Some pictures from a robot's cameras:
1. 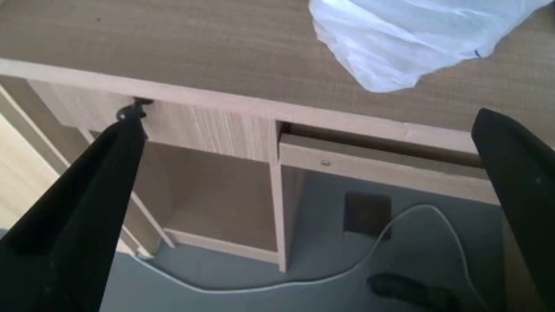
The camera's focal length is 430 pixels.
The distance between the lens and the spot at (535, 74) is 40 centimeters.
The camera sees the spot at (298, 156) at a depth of 50 centimeters.
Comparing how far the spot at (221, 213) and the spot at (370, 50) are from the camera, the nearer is the spot at (370, 50).
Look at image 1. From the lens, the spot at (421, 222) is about 106 centimeters away.
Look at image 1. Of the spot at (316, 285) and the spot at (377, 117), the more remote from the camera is the spot at (316, 285).
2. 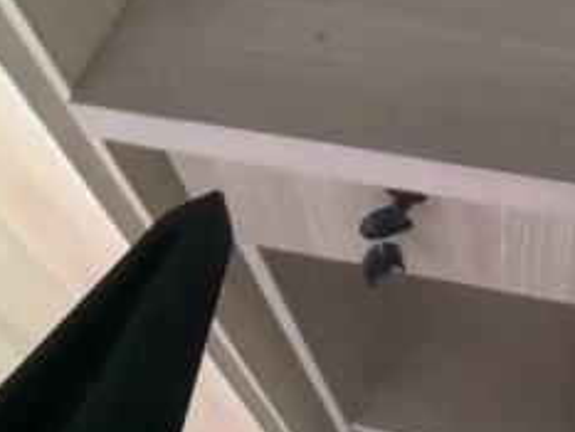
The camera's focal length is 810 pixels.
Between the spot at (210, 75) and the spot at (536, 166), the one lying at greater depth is the spot at (210, 75).
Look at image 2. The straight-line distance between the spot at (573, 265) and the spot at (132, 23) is 28 centimeters.
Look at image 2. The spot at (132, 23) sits 48 centimeters from the camera.
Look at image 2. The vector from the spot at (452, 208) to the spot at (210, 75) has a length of 15 centimeters.
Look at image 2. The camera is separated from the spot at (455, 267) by 49 centimeters.
